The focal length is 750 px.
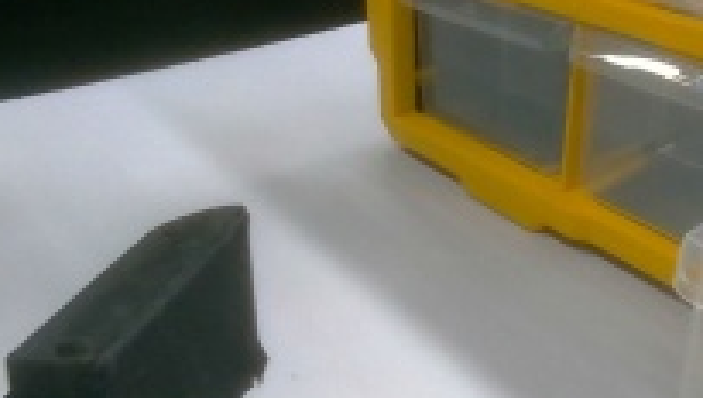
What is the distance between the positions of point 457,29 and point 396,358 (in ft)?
0.59

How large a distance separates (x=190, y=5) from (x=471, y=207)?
15.38 inches

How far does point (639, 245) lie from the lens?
30.4cm

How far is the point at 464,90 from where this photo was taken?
0.39 m

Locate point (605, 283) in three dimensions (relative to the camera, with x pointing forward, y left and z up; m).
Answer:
(0.316, -0.112, -0.037)

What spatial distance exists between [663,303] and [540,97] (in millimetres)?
111

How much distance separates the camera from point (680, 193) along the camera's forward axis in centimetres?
29.1

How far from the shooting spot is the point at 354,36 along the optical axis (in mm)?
615

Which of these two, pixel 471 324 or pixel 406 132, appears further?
pixel 406 132

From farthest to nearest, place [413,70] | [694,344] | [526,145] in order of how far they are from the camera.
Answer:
[413,70]
[526,145]
[694,344]

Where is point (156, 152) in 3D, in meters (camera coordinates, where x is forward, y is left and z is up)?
(0.456, 0.111, 0.027)

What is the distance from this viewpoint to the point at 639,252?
12.00 inches

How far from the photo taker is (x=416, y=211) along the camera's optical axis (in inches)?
14.99

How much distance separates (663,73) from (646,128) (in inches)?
1.44

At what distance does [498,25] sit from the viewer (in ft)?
1.08

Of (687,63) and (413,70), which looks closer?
(687,63)

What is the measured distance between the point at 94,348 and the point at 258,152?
0.38 m

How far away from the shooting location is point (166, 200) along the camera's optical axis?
406 millimetres

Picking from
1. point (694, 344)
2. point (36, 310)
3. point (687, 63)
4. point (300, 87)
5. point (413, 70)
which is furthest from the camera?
point (300, 87)

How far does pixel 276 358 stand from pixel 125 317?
0.23 meters

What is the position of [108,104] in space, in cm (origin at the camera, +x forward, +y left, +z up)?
(51.9, 15.7, 6.2)

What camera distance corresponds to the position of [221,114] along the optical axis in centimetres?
49.6

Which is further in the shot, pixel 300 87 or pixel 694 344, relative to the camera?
pixel 300 87
